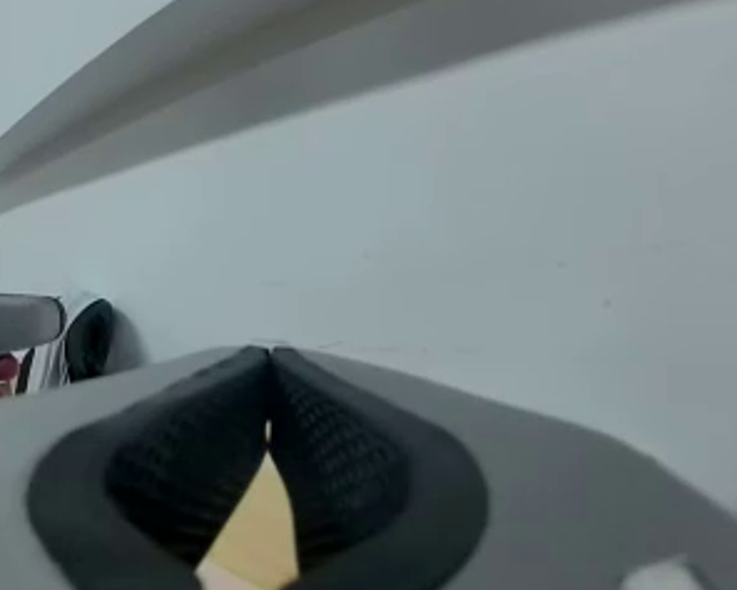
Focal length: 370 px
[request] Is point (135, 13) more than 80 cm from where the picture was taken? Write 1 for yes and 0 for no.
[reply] 0
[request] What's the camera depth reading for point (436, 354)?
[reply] 53.6 cm
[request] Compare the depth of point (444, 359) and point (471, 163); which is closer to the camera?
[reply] point (471, 163)
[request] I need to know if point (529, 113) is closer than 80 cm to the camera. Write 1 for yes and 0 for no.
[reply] 1
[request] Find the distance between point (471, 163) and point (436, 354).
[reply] 25.3 cm
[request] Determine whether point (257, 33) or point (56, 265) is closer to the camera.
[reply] point (257, 33)
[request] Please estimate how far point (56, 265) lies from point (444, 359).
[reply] 108.0 cm
